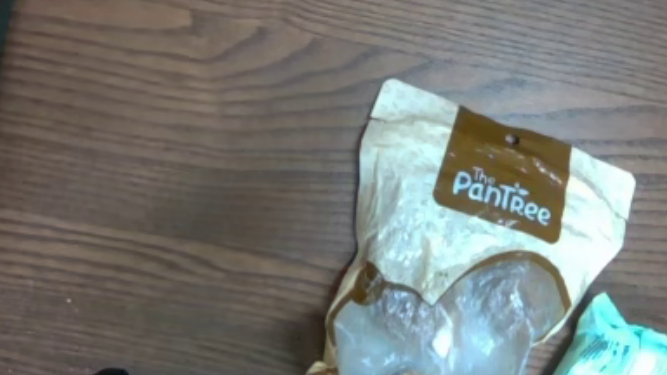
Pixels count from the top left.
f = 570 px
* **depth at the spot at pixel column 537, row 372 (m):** 0.31
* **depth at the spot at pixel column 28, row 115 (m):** 0.33
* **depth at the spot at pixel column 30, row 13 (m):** 0.33
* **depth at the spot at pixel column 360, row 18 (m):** 0.32
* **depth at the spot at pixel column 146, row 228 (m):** 0.32
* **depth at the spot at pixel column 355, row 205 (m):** 0.31
